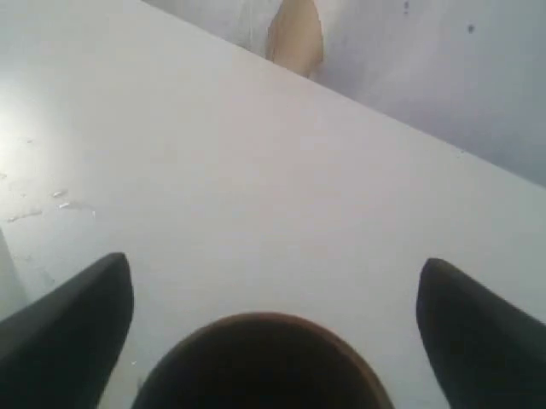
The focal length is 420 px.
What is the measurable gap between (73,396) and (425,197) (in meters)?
0.298

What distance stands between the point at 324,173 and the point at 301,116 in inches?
4.24

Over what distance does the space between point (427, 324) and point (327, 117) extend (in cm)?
35.4

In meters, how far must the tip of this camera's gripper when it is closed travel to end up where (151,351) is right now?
0.109

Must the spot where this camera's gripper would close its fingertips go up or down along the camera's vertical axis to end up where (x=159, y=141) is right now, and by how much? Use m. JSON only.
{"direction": "up", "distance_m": 0.074}

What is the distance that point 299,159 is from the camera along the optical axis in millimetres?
363

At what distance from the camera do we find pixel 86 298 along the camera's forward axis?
0.089m

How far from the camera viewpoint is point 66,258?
250 millimetres

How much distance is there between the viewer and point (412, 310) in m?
0.108

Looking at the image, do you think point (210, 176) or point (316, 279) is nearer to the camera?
point (316, 279)

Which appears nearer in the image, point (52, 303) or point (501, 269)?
point (52, 303)

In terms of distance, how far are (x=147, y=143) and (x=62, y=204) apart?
97 millimetres

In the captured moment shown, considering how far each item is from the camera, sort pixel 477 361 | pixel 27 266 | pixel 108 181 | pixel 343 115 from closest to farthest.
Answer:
pixel 477 361
pixel 27 266
pixel 108 181
pixel 343 115

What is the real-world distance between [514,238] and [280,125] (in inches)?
8.71

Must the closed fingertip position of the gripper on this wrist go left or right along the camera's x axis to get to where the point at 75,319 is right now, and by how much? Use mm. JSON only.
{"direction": "left", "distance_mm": 39}

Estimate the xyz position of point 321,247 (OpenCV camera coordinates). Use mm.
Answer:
(32, 39, 270)

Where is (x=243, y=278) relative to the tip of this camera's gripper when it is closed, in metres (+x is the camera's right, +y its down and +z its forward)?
(-0.018, 0.020, 0.123)

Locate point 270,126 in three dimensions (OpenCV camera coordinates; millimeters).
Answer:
(-2, -58, 410)

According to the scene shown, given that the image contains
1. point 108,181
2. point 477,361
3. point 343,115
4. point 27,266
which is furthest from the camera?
point 343,115

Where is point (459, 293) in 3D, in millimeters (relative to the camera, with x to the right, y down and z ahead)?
(42, 24, 94)

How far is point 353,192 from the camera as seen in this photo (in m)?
0.328

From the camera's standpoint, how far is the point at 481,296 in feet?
0.307

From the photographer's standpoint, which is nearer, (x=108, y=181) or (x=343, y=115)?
(x=108, y=181)

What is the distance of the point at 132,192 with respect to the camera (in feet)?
1.008

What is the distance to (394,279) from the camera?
0.252 m

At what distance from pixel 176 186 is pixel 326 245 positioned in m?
0.123

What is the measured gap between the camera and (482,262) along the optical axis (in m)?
0.271
